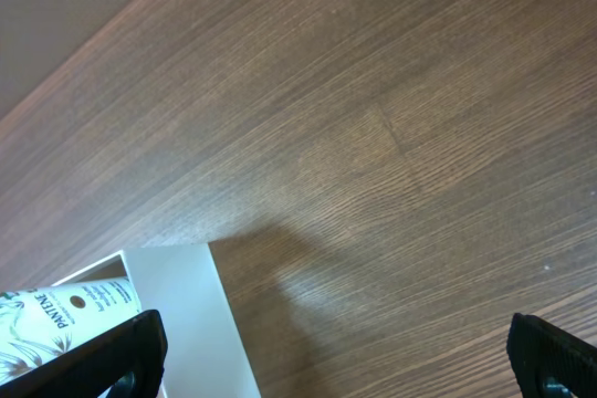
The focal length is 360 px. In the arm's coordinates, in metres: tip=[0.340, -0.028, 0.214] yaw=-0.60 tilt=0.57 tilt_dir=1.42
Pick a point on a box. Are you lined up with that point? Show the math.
Box: pixel (170, 272)
Spot straight below the gripper: (417, 259)
Gap right in the picture ≈ -0.208 m
Gap up in the picture ≈ -0.013 m
Picture right, in the arm's axes = (cos(yaw), sin(yaw)) = (cos(-0.60), sin(-0.60)) = (0.825, -0.565)
Picture up, in the arm's axes = (-sin(yaw), cos(yaw)) = (0.565, 0.825)
Move = gap right · picture right + gap up · picture up = -0.208 · (0.825, -0.565) + (-0.013) · (0.565, 0.825) = (-0.179, 0.107) m
Target = tip + move = (0.340, -0.028) + (-0.179, 0.107) = (0.161, 0.079) m
Length of the move = √((-0.179)² + 0.107²) = 0.209 m
Lined up (within 0.02 m)? 0.209 ≥ 0.02, so no
